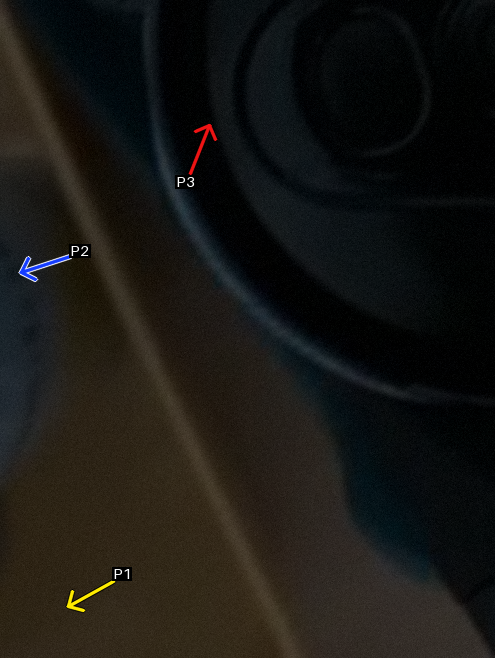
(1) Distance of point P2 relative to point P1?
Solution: ~13.6 centimetres
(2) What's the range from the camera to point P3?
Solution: ~8.5 centimetres
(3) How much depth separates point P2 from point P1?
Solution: ~11.2 centimetres
